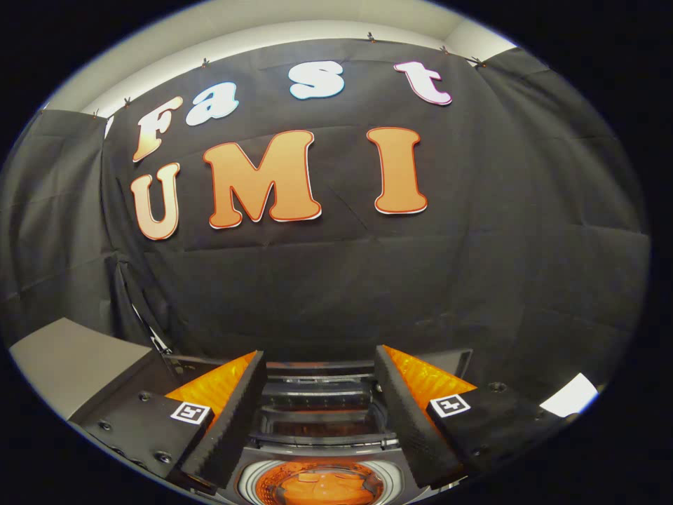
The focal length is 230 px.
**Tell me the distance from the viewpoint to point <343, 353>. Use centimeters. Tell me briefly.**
From the lens, point <343, 353> is about 75.9 cm away.

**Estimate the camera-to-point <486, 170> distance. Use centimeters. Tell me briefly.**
Looking through the camera, point <486, 170> is about 63.9 cm away.

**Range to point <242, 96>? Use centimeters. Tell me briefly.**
The estimated depth of point <242, 96> from the camera is 59.2 cm.

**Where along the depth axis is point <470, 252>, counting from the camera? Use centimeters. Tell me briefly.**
In camera coordinates, point <470, 252> has a depth of 68.6 cm.

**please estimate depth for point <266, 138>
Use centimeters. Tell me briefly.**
From the lens, point <266, 138> is about 62.6 cm away.

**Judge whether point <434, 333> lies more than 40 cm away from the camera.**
yes

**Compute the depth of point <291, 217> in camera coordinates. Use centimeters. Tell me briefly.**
The distance between the lens and point <291, 217> is 67.1 cm.

